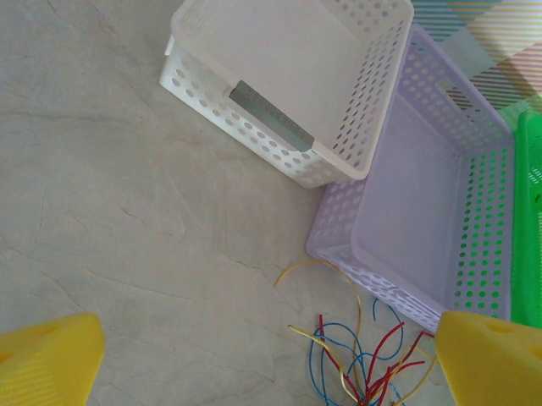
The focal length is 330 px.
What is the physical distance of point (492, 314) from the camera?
39.0 centimetres

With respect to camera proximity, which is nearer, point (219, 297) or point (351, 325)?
point (219, 297)

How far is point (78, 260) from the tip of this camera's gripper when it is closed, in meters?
0.210

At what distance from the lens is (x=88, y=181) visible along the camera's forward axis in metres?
0.263

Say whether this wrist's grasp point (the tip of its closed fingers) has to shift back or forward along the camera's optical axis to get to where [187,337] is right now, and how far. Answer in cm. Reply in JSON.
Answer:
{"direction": "forward", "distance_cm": 18.3}

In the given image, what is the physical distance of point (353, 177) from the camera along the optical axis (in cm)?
29.8

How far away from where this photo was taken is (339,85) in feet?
1.440

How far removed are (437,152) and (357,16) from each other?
0.241 m

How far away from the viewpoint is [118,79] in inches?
11.55

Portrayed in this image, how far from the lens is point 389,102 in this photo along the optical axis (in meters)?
0.357

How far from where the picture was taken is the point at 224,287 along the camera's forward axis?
0.989ft

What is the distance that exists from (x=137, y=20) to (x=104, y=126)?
0.117m

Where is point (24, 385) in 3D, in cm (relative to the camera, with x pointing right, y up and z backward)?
(-4.8, -3.6, -6.6)

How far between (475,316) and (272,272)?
10.00 inches

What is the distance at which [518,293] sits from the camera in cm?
38.7

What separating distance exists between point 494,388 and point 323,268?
0.294 m

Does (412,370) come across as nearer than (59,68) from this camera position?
No

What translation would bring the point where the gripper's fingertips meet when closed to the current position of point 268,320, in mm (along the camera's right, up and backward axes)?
(2, -76, -224)

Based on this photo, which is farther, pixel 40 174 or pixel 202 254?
pixel 202 254

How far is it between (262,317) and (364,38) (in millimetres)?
408

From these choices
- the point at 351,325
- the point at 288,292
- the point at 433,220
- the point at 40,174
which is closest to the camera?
the point at 40,174

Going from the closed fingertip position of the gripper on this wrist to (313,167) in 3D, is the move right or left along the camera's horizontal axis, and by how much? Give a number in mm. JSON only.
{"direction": "right", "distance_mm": 45}

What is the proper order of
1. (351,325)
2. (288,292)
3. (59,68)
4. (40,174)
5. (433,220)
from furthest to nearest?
(433,220) → (351,325) → (288,292) → (59,68) → (40,174)

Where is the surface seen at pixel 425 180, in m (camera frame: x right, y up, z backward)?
(0.237, 0.035, -0.493)

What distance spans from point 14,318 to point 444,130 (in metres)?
0.588

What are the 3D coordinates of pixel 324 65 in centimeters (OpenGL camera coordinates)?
(7.7, 18.1, -43.3)

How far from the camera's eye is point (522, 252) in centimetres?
40.5
